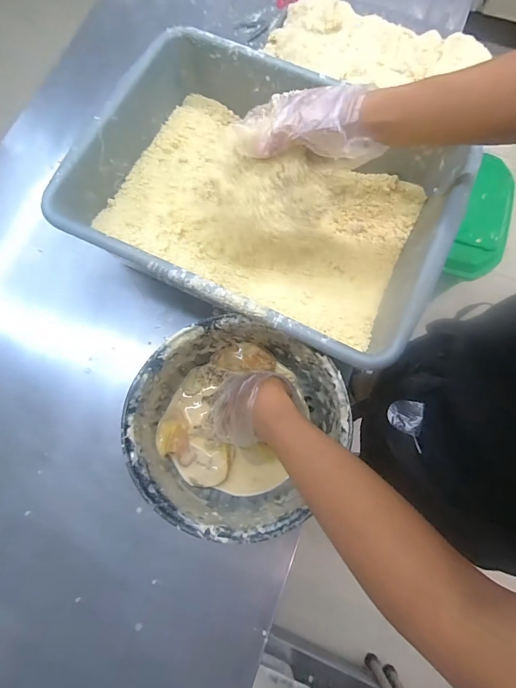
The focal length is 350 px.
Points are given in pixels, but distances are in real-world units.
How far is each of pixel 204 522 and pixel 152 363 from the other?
17.3 centimetres

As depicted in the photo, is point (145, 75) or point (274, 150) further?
point (145, 75)

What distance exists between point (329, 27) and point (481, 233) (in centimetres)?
61.1

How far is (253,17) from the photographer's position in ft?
2.25

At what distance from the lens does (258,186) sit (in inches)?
16.17

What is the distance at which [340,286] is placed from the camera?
49.3cm

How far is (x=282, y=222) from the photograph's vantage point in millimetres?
429

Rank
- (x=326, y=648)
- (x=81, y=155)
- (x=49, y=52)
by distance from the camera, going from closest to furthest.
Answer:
1. (x=81, y=155)
2. (x=326, y=648)
3. (x=49, y=52)

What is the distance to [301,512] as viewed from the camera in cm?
34.6

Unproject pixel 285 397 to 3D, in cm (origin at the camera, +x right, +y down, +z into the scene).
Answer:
(2.9, 5.7, 37.1)

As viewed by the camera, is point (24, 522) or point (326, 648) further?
point (326, 648)

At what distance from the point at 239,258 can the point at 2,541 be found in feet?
1.58

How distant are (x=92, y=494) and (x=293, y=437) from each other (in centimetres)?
31.6

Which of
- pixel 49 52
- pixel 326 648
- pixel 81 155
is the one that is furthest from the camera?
pixel 49 52

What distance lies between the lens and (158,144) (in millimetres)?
523

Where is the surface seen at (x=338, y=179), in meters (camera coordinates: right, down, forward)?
(0.126, -0.257, 0.544)

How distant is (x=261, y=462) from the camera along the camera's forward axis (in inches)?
18.59

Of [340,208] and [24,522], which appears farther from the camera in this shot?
[340,208]

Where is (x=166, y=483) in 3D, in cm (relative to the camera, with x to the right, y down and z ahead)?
(-10.4, 15.8, 39.6)

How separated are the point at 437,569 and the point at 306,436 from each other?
0.462ft

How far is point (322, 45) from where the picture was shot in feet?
1.81

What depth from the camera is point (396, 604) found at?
9.46 inches

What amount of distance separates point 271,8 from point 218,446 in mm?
833
